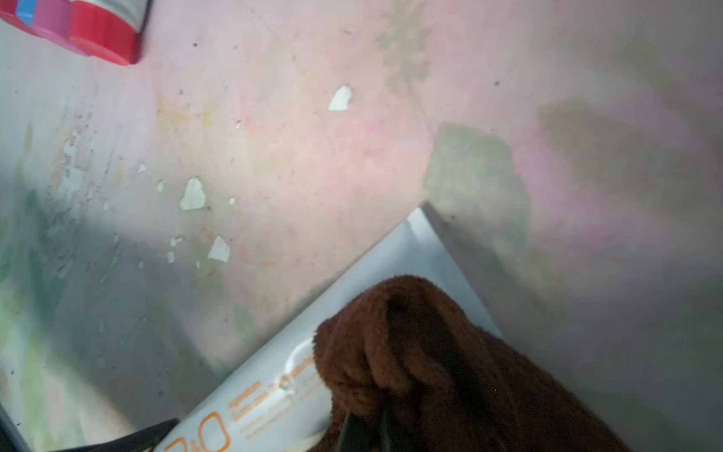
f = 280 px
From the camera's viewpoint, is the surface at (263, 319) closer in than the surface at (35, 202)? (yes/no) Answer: yes
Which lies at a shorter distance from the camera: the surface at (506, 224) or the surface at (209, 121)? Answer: surface at (506, 224)
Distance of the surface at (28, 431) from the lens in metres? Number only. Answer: 0.256
